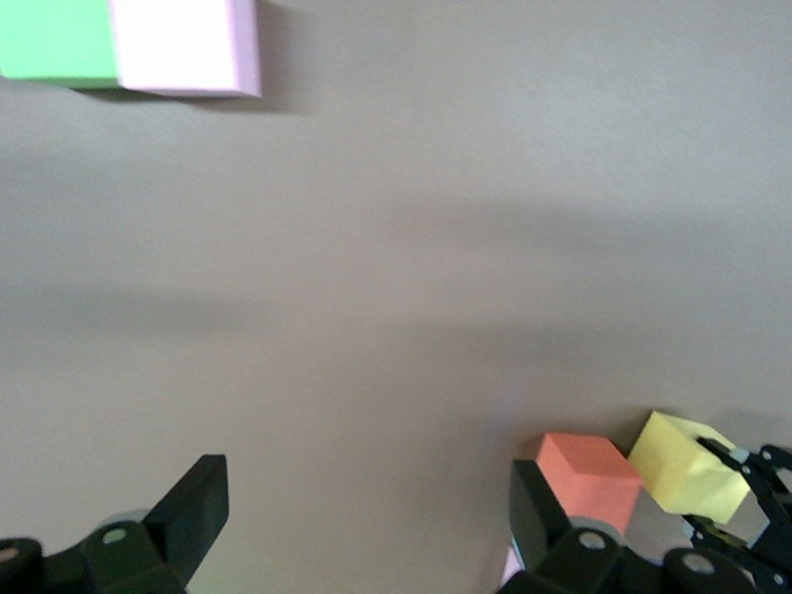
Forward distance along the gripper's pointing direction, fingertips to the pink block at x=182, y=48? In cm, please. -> 10.2 cm
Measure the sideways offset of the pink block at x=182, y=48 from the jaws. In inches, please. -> left: 4.1 in
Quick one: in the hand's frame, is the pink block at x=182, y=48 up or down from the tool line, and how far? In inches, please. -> up: 7.4 in
